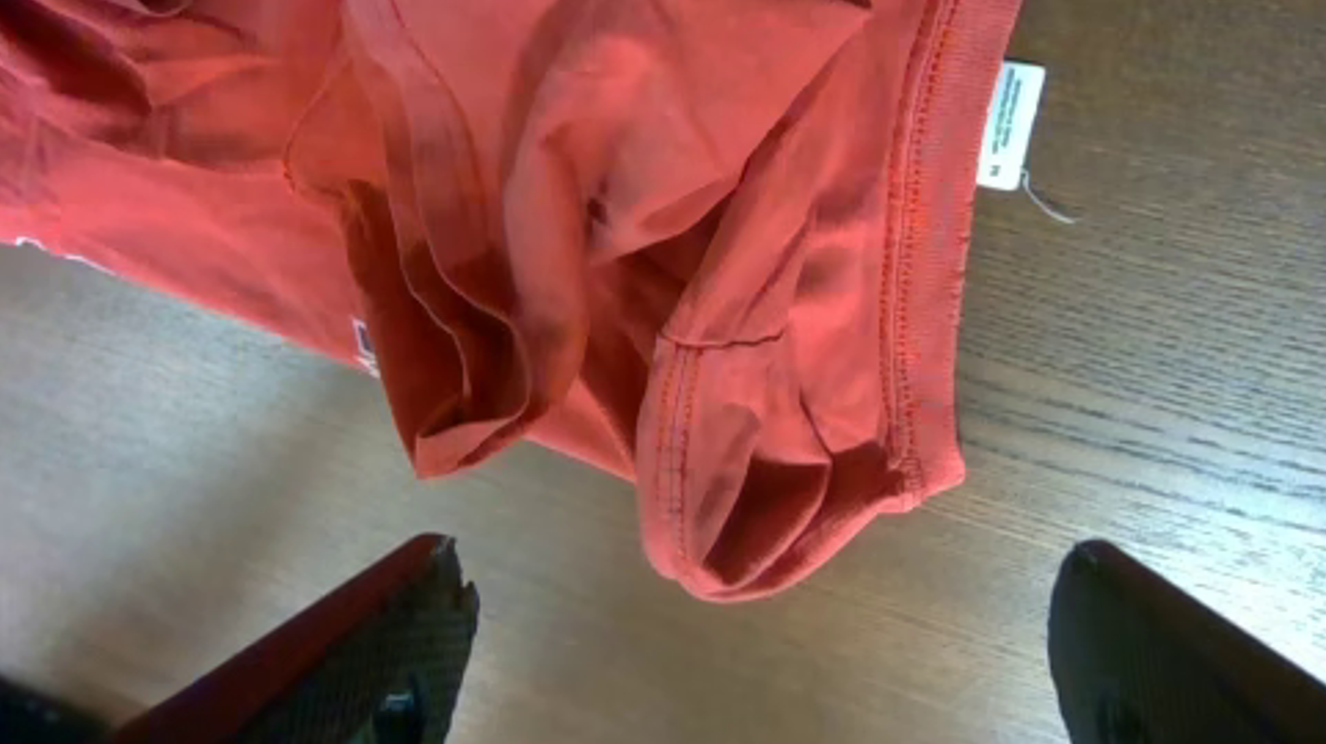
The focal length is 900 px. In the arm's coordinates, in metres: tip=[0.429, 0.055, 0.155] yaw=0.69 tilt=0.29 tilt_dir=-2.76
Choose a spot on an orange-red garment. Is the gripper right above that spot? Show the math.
Orange-red garment: pixel (470, 62)
Spot straight below the gripper: (924, 195)
Gap right in the image ≈ -0.114 m
Gap up in the image ≈ 0.035 m
Image right, in the arm's axes = (cos(yaw), sin(yaw)) = (cos(0.69), sin(0.69)) = (0.771, 0.637)
Image up, in the arm's axes = (-sin(yaw), cos(yaw)) = (-0.637, 0.771)
Move = gap right × image right + gap up × image up = -0.114 × (0.771, 0.637) + 0.035 × (-0.637, 0.771) = (-0.110, -0.046) m
New position = tip + move = (0.429, 0.055) + (-0.110, -0.046) = (0.319, 0.009) m
Length of the move = √((-0.110)² + (-0.046)²) = 0.119 m
Lined up (within 0.02 m)? 0.119 ≥ 0.02, so no
